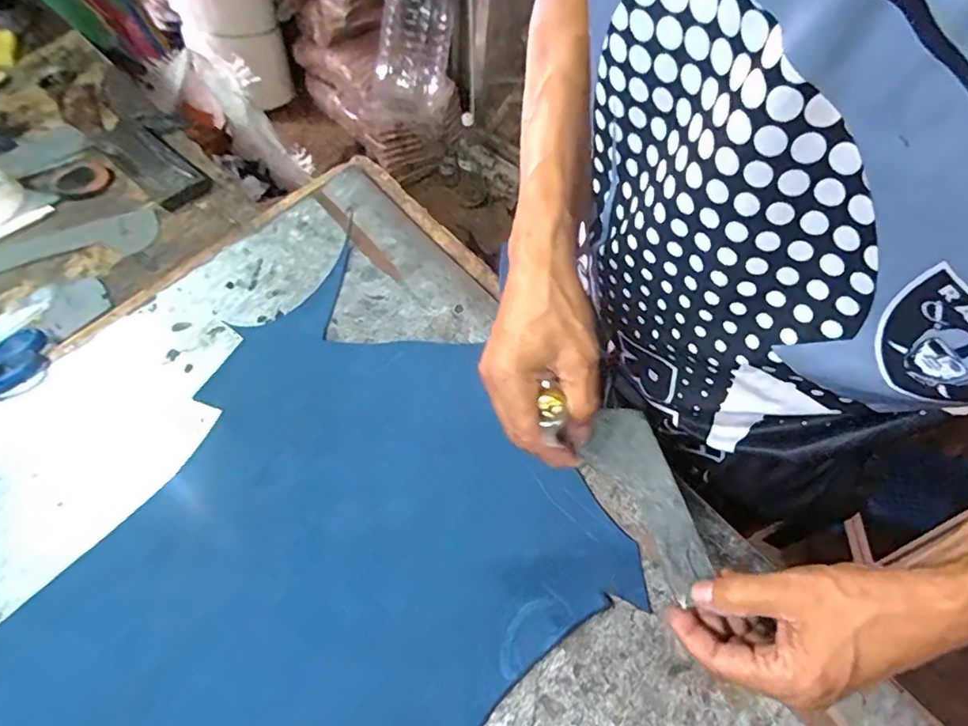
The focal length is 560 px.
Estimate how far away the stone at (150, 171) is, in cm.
61.4
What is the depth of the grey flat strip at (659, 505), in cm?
35.8
